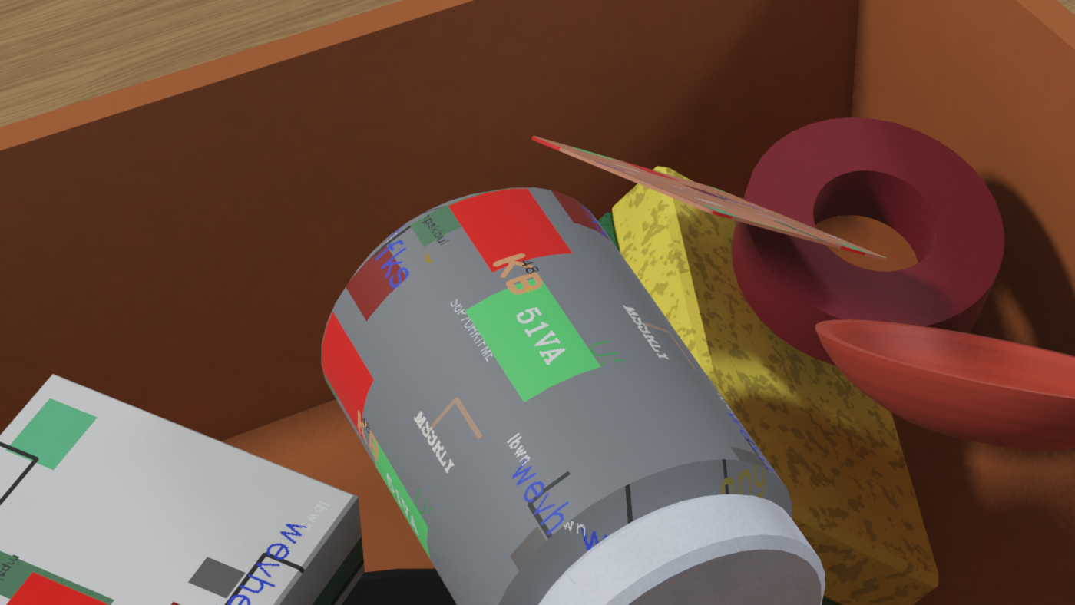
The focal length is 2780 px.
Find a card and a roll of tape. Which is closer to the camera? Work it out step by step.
Card: at (709, 199), depth ≈ 65.1 cm
Roll of tape: at (883, 190), depth ≈ 71.9 cm
Compare the depths: 65.1 < 71.9
Closer to the camera: card
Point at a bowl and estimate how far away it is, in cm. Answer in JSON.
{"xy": [955, 394], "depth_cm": 61.0}
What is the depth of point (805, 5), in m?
0.770
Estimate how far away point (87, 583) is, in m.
0.580
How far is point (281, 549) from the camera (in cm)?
58.6
